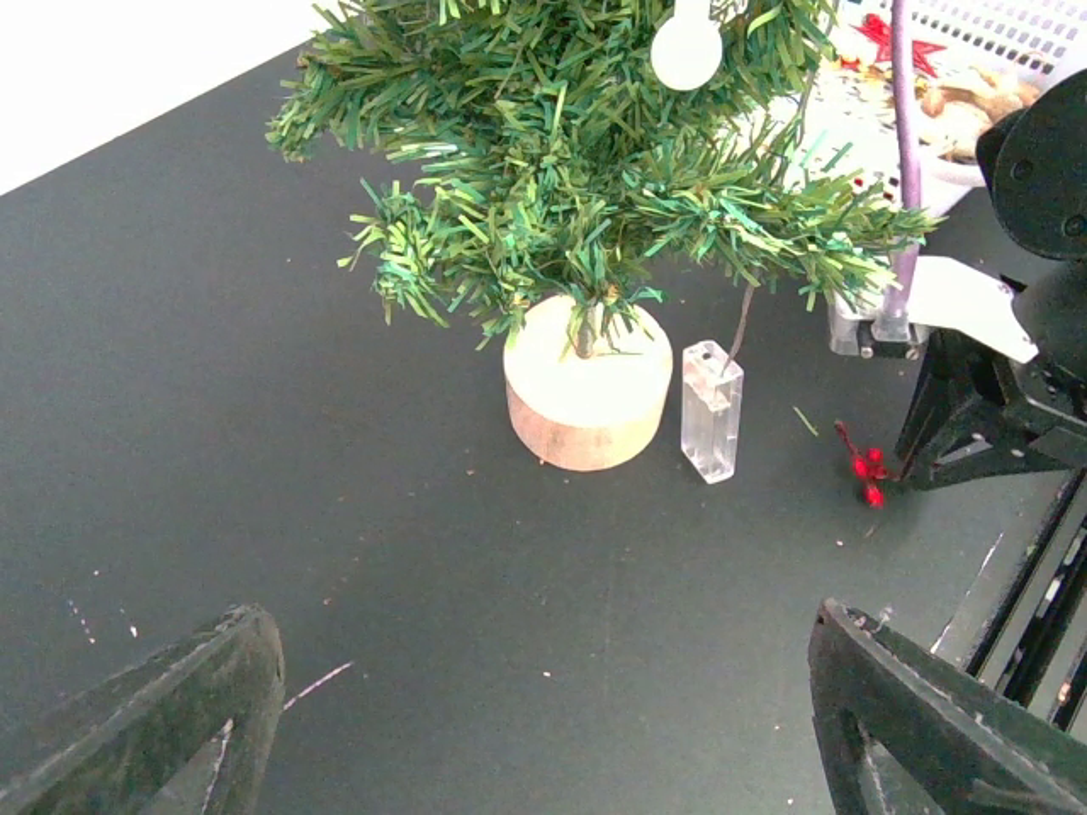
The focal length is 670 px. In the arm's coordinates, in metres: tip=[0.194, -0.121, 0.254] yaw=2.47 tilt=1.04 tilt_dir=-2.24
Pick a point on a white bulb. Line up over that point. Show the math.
White bulb: at (685, 55)
Going straight down, the gripper lands at: (553, 791)
Offset right in the picture ≈ 0.029 m
Offset up in the picture ≈ 0.120 m
Picture right, in the arm's axes = (cos(yaw), sin(yaw)) = (cos(2.47), sin(2.47)) = (-0.783, 0.622)
Picture up, in the arm's axes = (-sin(yaw), cos(yaw)) = (-0.622, -0.783)
Move = offset right * picture right + offset up * picture up = 0.029 * (-0.783, 0.622) + 0.120 * (-0.622, -0.783) = (-0.097, -0.076) m
Goal = tip + move = (0.194, -0.121) + (-0.097, -0.076) = (0.097, -0.197) m
Length of the move = sqrt((-0.097)^2 + (-0.076)^2) = 0.123 m
Already lined up (within 0.02 m)? 0.123 >= 0.02, so no
